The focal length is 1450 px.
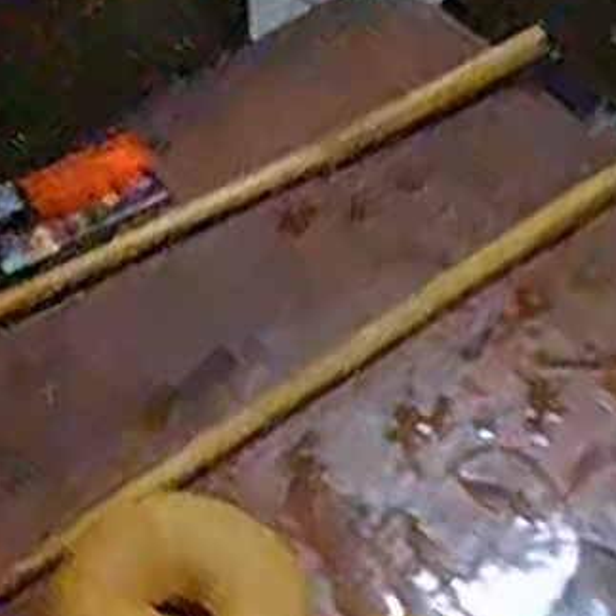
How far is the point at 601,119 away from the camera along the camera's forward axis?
0.755m

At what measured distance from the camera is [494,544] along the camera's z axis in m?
0.619

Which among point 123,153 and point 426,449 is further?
point 123,153

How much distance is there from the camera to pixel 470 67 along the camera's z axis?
0.759m

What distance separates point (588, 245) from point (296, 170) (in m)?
0.147

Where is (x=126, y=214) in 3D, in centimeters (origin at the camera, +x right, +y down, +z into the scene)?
(-8.9, -4.6, 71.1)

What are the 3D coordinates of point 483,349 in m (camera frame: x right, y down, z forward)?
(0.080, 0.018, 0.677)

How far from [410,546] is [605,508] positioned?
0.085 m

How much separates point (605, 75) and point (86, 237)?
281 millimetres

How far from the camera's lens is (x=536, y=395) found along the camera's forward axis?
2.184ft

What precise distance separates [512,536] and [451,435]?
5.2 centimetres

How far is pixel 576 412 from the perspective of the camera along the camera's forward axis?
25.98 inches

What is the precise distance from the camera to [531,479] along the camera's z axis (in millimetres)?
639

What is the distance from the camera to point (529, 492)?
2.084 feet

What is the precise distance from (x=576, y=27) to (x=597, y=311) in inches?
6.22

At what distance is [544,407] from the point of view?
66.2 cm

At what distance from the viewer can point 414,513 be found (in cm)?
62.3

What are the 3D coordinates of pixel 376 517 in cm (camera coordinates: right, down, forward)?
(2.8, 8.7, 61.9)

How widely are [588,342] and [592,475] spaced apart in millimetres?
70
